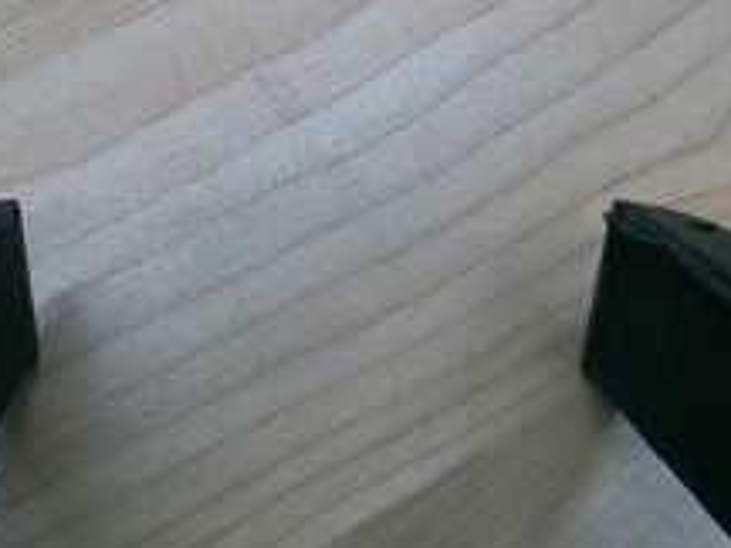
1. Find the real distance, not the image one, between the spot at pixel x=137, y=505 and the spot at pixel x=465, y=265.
Somewhere around 5.9 centimetres.
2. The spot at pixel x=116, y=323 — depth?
The camera is 10.4 centimetres from the spot at pixel x=116, y=323.
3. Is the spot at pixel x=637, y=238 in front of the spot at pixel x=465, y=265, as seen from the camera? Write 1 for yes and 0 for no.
1
